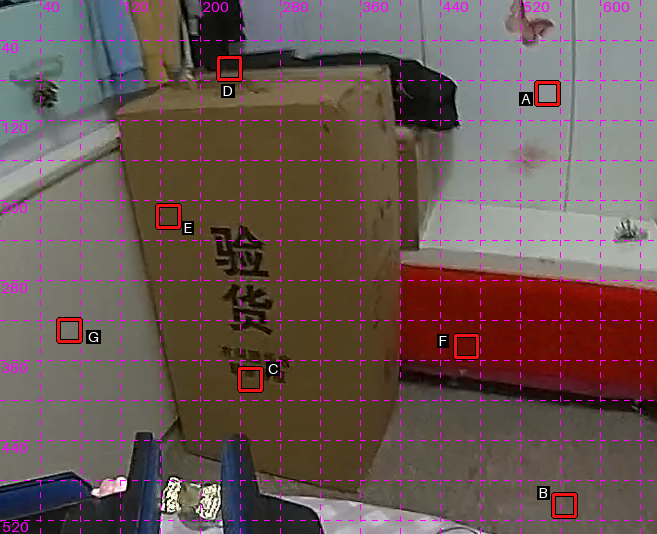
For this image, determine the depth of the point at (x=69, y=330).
I'd estimate 1.0 meters.
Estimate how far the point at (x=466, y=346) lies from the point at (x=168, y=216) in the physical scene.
It comes to 0.8 meters.
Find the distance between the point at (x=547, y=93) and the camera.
Around 1.5 meters.
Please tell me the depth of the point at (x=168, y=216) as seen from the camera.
The depth is 1.1 meters.
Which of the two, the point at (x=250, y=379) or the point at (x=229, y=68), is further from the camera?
The point at (x=229, y=68) is the farther one.
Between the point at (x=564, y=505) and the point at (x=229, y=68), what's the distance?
Looks like 1.3 meters.
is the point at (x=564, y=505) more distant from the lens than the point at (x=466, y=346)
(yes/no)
No.
